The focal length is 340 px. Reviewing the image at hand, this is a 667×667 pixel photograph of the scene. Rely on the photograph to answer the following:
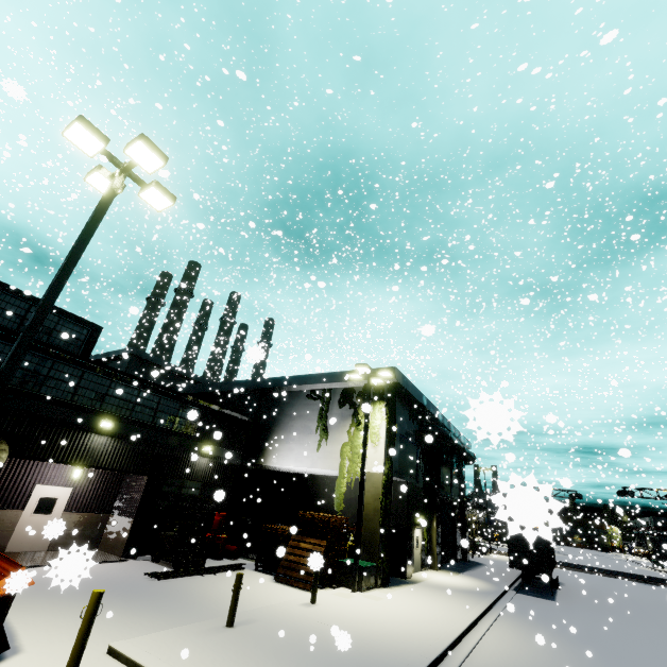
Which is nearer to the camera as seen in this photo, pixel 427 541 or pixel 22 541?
pixel 22 541

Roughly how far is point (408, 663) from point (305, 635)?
2.70 metres

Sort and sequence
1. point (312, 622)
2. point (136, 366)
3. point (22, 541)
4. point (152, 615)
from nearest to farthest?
point (152, 615), point (312, 622), point (22, 541), point (136, 366)

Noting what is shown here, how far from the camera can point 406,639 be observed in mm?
9761

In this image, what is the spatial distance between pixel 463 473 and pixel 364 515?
2073 centimetres

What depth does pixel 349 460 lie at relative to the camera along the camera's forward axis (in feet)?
64.0

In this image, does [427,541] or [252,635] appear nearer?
[252,635]

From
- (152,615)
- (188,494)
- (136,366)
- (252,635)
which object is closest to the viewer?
(252,635)

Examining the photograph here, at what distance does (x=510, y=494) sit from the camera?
2.99ft

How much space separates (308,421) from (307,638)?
1348 cm

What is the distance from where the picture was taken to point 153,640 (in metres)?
7.64

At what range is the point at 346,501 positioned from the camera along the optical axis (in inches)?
891

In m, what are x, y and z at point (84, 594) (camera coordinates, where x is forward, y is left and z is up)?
(10.41, 7.62, -8.02)

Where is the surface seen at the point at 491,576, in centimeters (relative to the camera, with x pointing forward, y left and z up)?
(2398, -1111, -1716)

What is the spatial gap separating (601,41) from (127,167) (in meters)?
9.01

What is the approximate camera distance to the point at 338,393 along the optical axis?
22.0 m

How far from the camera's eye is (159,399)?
18.0m

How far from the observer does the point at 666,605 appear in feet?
76.1

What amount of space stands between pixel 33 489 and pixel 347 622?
14.0 m

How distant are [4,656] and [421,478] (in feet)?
72.7

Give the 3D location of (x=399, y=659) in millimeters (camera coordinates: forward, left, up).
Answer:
(8422, -1645, -8077)

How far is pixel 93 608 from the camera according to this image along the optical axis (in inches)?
253

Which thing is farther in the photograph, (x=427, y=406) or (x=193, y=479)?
(x=427, y=406)
